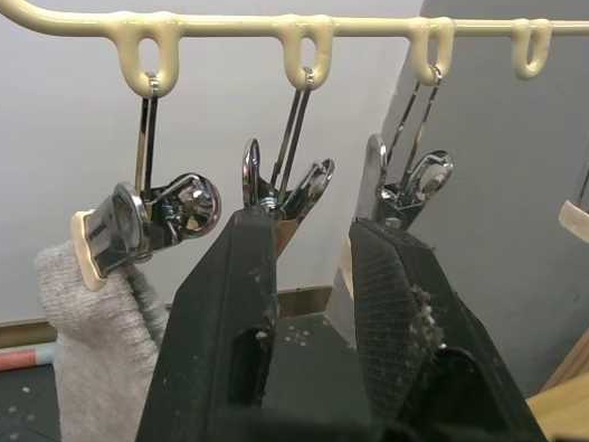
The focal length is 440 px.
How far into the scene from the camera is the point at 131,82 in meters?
0.122

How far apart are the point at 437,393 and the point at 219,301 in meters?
0.035

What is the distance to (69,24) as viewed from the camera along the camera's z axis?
4.10 inches

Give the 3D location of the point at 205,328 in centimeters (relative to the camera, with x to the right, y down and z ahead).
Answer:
(-1.3, 1.6, 6.4)

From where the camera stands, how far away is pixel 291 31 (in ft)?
0.414

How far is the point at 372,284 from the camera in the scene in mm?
85

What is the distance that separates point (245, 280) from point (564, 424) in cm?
36.8

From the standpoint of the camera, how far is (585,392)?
359mm

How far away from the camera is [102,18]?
108 mm

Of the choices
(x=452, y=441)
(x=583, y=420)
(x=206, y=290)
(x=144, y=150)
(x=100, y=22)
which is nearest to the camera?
(x=452, y=441)

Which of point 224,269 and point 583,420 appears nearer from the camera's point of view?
point 224,269

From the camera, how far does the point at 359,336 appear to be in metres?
0.088

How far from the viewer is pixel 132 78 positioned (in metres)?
0.122

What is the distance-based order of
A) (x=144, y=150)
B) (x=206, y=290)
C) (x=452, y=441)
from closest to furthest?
(x=452, y=441) < (x=206, y=290) < (x=144, y=150)

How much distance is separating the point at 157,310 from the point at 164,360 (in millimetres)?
96

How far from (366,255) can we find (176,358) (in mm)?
45

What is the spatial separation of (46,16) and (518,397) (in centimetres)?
12.3

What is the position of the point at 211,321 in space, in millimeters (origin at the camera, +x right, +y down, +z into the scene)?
(-12, 15, 65)

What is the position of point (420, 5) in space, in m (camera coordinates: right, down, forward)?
(0.260, -0.443, 0.886)

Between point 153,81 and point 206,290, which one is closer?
point 206,290

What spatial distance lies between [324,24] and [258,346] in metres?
0.102

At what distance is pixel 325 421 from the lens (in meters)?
0.050
